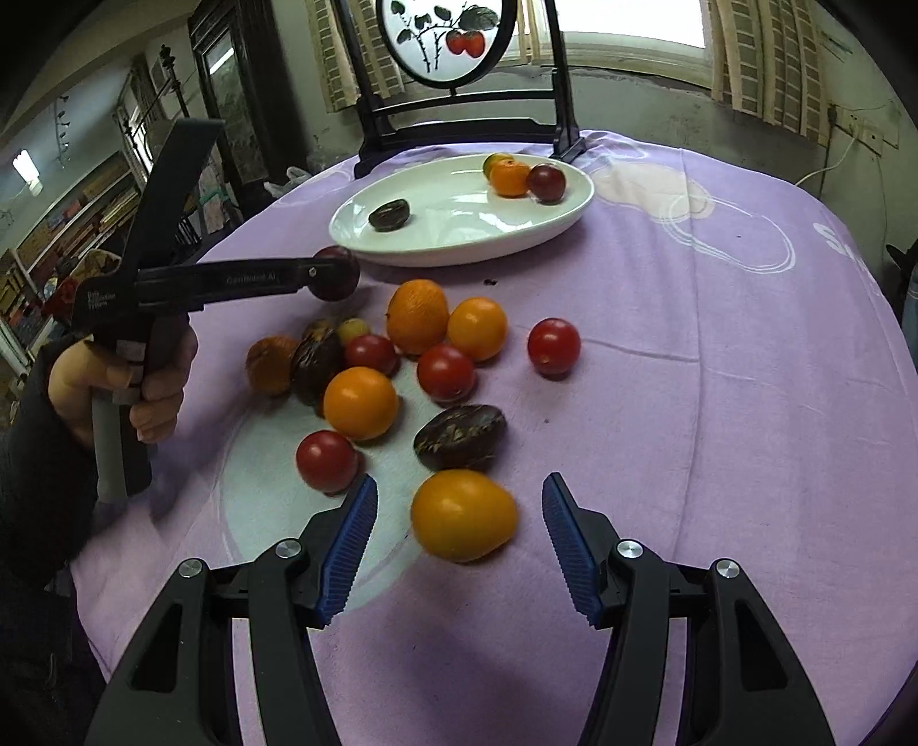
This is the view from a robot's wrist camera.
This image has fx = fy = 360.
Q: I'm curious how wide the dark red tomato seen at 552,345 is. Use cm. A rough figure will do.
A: 3 cm
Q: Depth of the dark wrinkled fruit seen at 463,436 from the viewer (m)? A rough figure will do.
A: 0.14 m
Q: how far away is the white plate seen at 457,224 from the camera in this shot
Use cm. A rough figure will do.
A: 31 cm
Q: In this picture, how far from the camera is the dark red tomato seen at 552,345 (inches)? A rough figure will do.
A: 7 in
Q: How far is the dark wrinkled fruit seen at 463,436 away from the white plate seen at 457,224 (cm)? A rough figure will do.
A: 24 cm
